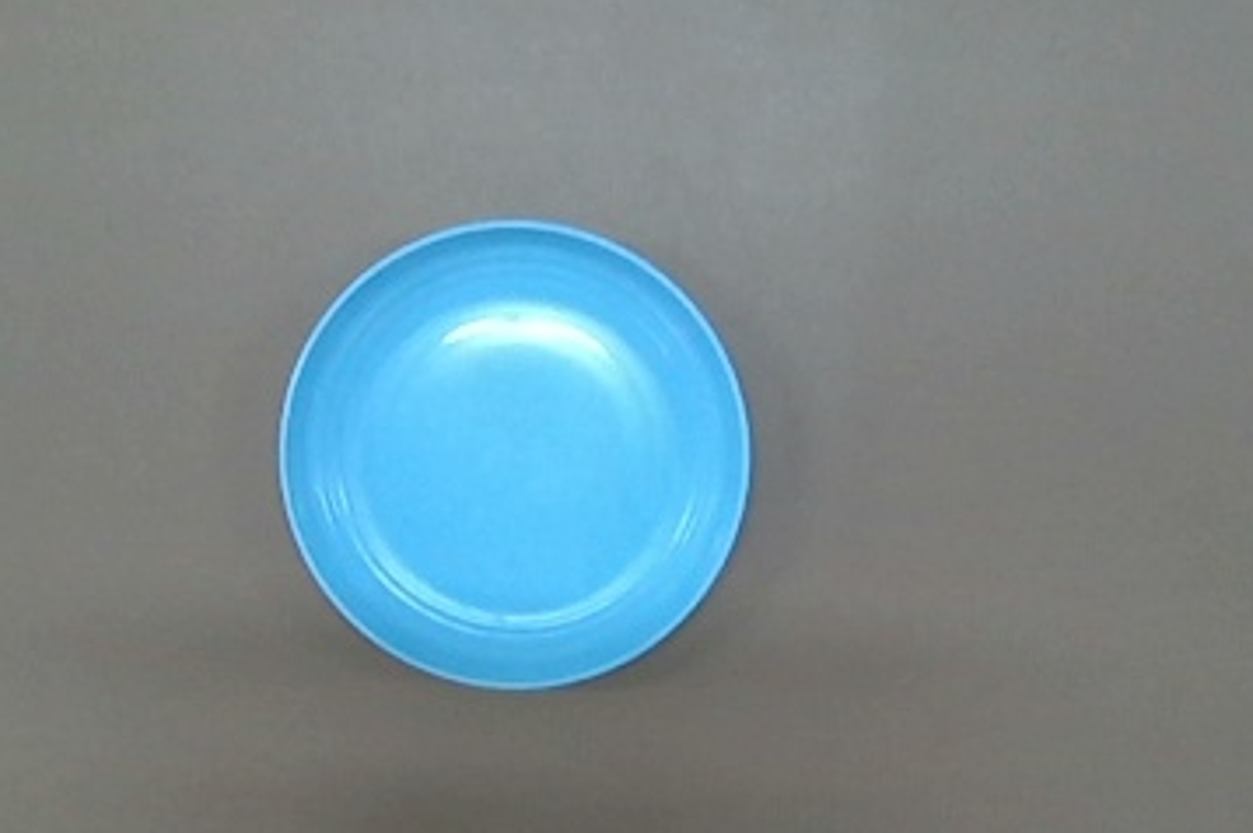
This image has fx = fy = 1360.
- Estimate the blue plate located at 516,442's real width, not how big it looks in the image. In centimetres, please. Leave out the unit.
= 19.7
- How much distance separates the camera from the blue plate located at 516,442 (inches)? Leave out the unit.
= 23.1
